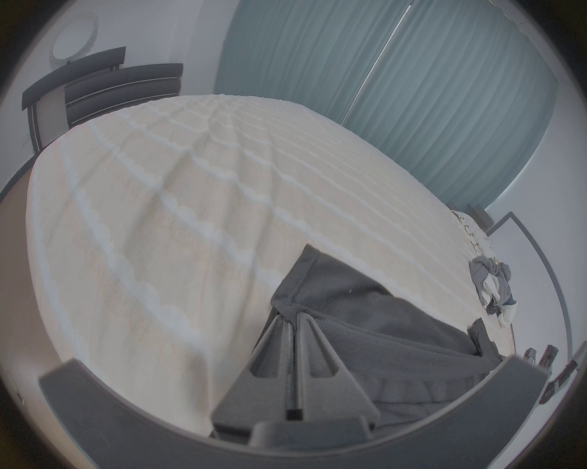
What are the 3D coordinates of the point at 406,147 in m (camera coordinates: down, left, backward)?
(-0.810, -1.040, -1.151)

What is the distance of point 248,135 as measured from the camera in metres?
0.295

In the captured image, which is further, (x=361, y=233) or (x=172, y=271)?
(x=361, y=233)

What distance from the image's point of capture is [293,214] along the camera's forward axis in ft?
0.638

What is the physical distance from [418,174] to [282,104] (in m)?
1.395

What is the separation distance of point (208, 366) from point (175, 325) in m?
0.036

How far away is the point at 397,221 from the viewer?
0.311 m

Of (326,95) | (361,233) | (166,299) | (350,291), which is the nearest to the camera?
(166,299)

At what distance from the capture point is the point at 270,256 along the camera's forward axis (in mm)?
148

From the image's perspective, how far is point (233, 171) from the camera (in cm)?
20.0

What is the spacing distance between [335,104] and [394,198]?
136.3 cm

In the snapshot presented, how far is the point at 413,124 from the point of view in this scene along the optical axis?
1.010 meters

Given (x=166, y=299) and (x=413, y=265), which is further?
(x=413, y=265)

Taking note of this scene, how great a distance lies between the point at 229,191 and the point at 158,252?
3.99 inches

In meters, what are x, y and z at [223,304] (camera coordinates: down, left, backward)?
(0.052, 0.052, -0.107)

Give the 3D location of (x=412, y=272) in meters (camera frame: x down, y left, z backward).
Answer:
(0.063, -0.200, -0.223)

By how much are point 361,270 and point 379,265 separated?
0.040 m

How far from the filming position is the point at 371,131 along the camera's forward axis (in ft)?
3.952

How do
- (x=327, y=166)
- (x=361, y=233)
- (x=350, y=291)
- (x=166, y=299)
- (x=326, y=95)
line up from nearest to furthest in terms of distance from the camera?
(x=166, y=299)
(x=350, y=291)
(x=361, y=233)
(x=327, y=166)
(x=326, y=95)

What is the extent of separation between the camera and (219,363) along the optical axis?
0.082m

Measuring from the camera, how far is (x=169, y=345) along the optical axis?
0.075 m

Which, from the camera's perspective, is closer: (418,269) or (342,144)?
(418,269)

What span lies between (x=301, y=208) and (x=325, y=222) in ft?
0.120
